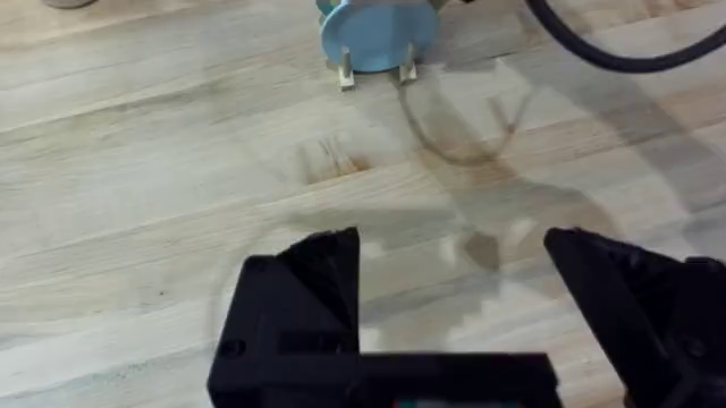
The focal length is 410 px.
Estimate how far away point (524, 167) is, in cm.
45.9
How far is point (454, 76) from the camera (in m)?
0.47
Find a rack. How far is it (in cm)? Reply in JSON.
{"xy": [377, 51], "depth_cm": 41.8}
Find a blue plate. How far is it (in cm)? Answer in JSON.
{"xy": [380, 26], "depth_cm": 38.1}
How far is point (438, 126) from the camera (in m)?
0.46
